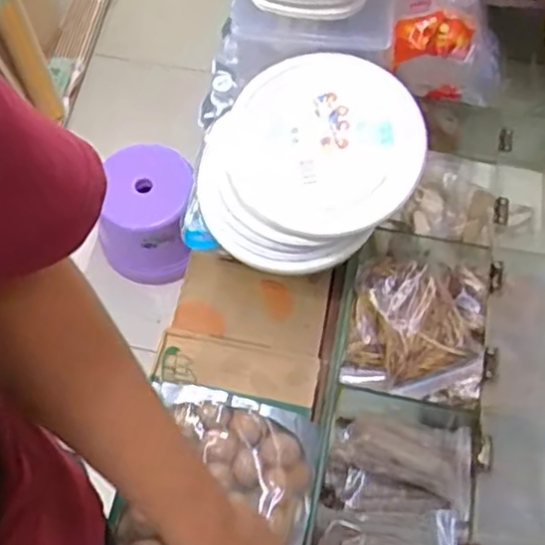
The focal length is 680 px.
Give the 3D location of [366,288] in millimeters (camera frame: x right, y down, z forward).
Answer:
(108, 19, 788)

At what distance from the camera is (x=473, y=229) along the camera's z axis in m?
0.848

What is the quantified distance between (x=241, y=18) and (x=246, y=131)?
5.92 inches

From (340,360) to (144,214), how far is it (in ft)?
2.209

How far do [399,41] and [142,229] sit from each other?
0.693m

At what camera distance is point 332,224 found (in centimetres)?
71.5

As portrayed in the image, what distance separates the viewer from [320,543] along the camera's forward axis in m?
0.687

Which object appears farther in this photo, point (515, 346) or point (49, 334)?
point (515, 346)

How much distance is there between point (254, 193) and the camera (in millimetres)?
738

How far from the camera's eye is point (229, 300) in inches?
33.54

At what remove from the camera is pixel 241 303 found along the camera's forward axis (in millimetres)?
847

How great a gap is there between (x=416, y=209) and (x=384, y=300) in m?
0.171

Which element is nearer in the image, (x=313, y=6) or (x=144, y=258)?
(x=313, y=6)

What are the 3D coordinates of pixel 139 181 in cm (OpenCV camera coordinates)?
(-26.6, -18.3, 134.8)

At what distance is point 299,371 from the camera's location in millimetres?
766

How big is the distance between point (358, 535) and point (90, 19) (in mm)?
1580

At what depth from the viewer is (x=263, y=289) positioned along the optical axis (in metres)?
0.863

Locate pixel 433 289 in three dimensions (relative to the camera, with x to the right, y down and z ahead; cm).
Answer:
(17.8, 1.9, 76.4)

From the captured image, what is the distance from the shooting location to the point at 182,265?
1373 mm

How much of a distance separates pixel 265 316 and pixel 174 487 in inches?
15.95

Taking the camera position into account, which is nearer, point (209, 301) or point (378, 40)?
point (378, 40)

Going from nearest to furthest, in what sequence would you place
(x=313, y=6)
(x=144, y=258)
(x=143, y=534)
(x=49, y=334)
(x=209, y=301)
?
(x=49, y=334), (x=143, y=534), (x=313, y=6), (x=209, y=301), (x=144, y=258)

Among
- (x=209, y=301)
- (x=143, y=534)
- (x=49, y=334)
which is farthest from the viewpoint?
(x=209, y=301)
